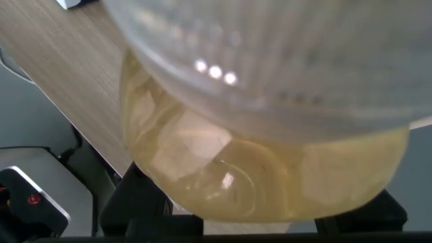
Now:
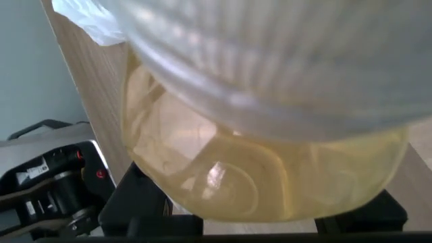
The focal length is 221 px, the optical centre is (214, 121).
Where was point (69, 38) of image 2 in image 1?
out of view
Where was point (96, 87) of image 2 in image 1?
out of view
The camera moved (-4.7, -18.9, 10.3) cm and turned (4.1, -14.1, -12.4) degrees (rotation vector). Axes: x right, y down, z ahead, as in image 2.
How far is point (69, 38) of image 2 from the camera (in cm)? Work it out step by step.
Match in image 1: out of view, so can't triangulate
Estimated depth: about 35.5 cm
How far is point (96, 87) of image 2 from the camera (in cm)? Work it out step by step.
Match in image 1: out of view, so can't triangulate
Estimated depth: about 33.3 cm
